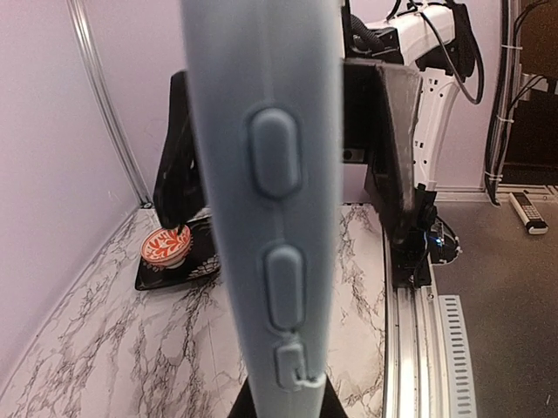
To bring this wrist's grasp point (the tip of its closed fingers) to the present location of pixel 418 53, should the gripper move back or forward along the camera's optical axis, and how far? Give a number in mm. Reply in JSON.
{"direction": "forward", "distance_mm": 196}

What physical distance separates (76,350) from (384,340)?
0.570 meters

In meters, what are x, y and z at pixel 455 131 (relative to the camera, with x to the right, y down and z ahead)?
(0.390, -0.191, 0.575)

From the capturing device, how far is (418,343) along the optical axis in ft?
1.232

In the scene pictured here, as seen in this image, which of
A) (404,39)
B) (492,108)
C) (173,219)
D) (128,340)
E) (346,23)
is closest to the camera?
(173,219)

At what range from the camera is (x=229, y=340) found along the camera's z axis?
1.435 feet

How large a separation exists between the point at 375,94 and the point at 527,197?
706 millimetres

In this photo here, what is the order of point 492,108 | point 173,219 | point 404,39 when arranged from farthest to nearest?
1. point 492,108
2. point 404,39
3. point 173,219

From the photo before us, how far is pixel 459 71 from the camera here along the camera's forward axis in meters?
0.352

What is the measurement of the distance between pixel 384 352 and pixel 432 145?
315mm

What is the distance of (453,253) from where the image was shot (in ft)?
1.628

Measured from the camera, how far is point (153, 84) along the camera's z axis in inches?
26.53

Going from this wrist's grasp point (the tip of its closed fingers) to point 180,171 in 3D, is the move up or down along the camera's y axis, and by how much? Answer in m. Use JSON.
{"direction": "up", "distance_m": 0.070}

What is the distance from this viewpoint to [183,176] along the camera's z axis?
0.108 metres

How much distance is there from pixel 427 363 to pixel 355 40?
407mm

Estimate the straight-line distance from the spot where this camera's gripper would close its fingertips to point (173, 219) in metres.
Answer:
0.066

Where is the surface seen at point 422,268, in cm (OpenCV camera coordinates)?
(24.6, 9.6, 48.0)

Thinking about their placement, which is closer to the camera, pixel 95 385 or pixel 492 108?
pixel 95 385

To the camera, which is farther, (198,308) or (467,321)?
(198,308)

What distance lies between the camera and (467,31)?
1.022 ft

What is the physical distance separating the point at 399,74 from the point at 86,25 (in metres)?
0.895

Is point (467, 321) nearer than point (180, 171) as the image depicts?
No

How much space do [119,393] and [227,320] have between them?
9.05 inches

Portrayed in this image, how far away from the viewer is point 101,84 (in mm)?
679

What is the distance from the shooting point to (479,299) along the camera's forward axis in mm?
406

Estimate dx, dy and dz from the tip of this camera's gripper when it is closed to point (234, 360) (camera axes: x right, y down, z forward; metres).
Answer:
(-0.076, 0.169, 0.314)

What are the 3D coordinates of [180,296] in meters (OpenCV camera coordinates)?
(-0.202, 0.158, 0.530)
